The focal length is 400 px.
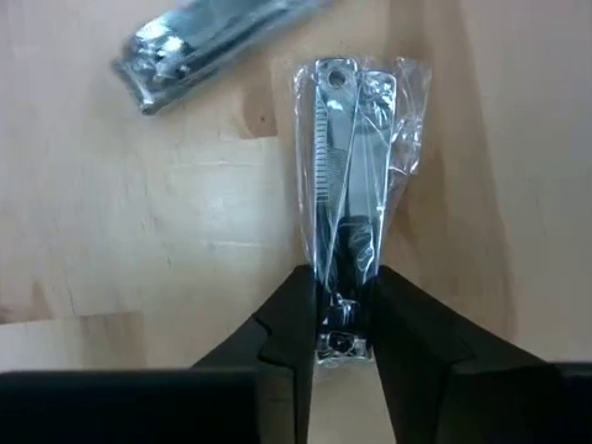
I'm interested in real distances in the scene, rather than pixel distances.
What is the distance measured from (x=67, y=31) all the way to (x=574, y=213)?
14.9 cm

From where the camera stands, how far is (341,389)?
0.371 feet

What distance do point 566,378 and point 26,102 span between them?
0.136 metres

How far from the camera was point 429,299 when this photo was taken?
3.23 inches

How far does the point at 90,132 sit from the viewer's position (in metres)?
0.114

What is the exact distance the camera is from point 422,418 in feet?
0.223

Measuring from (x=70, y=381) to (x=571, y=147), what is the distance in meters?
0.124

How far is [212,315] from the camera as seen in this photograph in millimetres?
114

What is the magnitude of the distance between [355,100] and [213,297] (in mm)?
65

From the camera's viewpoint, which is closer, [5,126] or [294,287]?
[294,287]

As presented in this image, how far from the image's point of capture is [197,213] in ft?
0.372

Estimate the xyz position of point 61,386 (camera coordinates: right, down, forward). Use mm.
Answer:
(-20, 14, 34)

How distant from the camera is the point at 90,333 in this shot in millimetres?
117

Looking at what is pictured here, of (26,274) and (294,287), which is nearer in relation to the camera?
(294,287)

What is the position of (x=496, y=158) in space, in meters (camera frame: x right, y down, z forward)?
(0.055, -0.017, 0.108)

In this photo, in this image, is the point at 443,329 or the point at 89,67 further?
the point at 89,67

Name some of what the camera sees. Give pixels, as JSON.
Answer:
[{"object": "clear wrapper", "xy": [350, 162]}]

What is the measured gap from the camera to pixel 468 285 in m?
0.110
